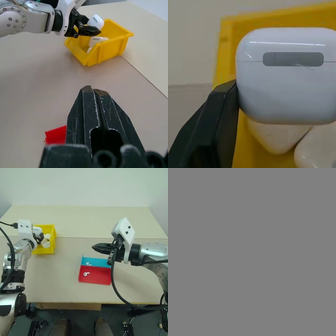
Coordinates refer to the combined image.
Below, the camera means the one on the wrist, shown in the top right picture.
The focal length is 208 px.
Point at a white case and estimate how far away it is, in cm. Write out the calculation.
Pixel: (293, 74)
Edges: (294, 27), (294, 124)
Apparent span = 124 - 27 = 97 px
True span ≈ 4.2 cm
Distance = focal length · true span / apparent span = 208 · 4.2 / 97 = 9.0 cm
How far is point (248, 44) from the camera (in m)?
0.09
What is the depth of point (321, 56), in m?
0.08
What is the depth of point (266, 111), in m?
0.09
